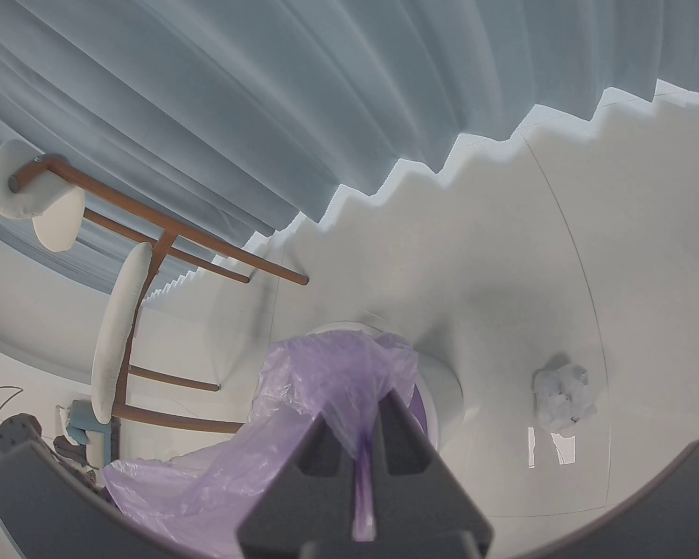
**Please tell me the depth of point column 188, row 138 as seen from the camera. Give it in metres.**
~0.508m

**In this picture, how far from the camera is point column 396, row 300? Give it in metres.**
~0.522m

**Is it the case that point column 533, row 300 lies farther from the camera than point column 373, row 268? (yes/no)**
No

**Answer this for the image: point column 195, row 214 closer to the camera than point column 319, row 177? (yes/no)**
No

**Is point column 175, row 255 nearer than 1m to the camera or not? (yes/no)**
Yes

**How far apart, point to point, are point column 175, row 255 and point column 373, row 268? Give it in metres.**
~0.666m

